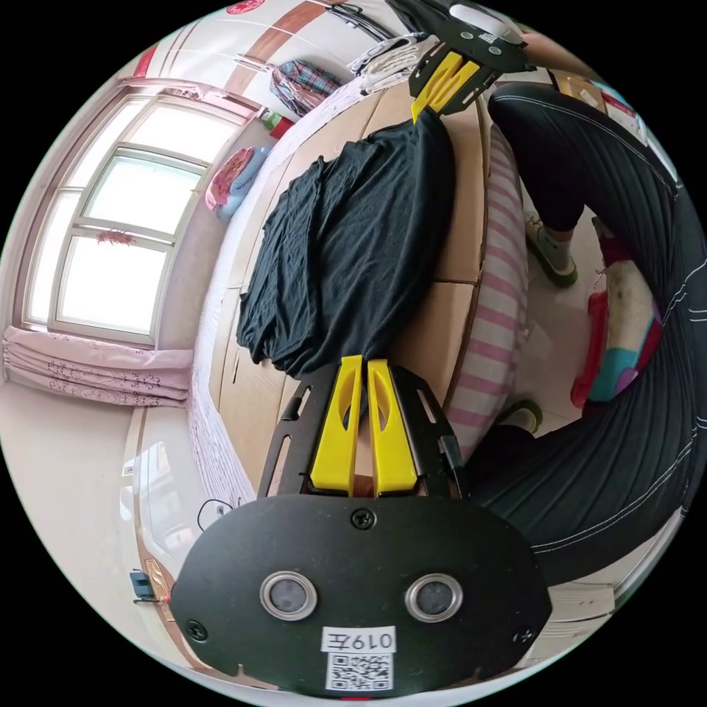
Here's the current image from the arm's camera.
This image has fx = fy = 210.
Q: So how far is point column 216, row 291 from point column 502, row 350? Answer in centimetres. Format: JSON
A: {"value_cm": 243.6}
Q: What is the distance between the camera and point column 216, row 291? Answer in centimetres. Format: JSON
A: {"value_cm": 184.0}
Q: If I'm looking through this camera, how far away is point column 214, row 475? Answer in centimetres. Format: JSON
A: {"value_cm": 119.6}
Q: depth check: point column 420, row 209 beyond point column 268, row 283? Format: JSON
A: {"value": false}
